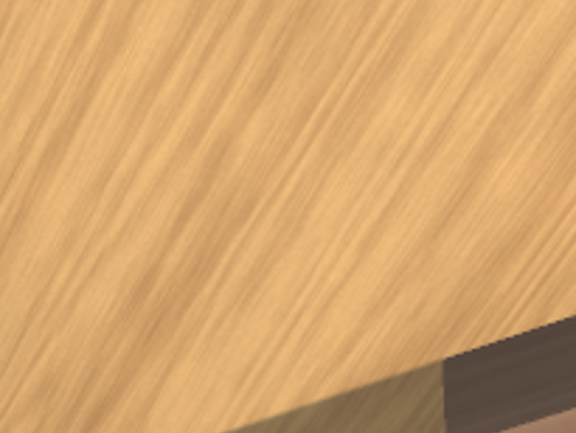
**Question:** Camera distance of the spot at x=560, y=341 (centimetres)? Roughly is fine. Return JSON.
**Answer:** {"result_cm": 14}

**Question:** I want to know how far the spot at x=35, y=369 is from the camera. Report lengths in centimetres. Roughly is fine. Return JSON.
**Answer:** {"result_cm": 16}

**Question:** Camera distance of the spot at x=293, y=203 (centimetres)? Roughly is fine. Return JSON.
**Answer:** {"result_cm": 15}

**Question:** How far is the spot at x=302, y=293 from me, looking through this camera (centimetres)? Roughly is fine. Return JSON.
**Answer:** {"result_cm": 15}

